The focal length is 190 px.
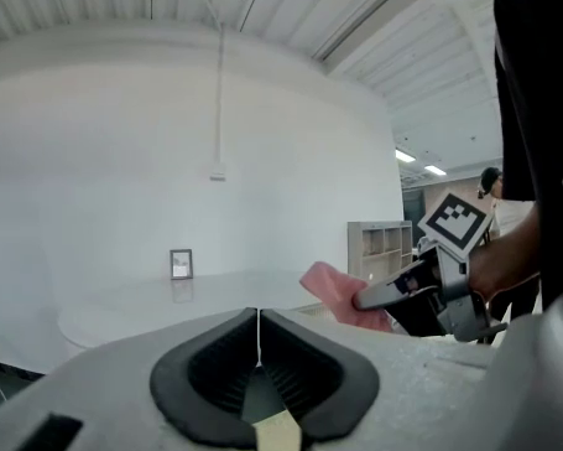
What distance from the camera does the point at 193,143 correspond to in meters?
0.927

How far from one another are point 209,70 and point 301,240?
133.0 centimetres

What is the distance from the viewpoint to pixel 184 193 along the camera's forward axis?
904 mm

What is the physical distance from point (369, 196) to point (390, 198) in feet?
1.251

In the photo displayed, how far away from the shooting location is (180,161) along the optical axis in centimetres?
89.1

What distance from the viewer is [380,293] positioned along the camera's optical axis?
0.219 m

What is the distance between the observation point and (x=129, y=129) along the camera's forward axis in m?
0.744

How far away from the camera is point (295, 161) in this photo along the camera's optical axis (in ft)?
4.119

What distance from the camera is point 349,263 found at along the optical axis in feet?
4.813

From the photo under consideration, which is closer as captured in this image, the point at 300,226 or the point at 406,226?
the point at 300,226

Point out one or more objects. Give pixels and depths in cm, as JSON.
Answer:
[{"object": "cloth", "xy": [337, 291], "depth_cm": 25.0}]

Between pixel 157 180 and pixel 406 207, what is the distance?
266.4cm

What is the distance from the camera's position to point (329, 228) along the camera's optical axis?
4.542 feet

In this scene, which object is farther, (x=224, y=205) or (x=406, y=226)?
(x=406, y=226)

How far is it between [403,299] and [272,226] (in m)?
0.976

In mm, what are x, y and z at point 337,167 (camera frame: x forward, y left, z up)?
(1455, -454, 459)

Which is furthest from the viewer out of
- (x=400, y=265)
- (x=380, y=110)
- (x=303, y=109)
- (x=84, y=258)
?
(x=380, y=110)

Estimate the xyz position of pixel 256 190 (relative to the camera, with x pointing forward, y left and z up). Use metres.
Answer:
(1.109, 0.148, 0.215)
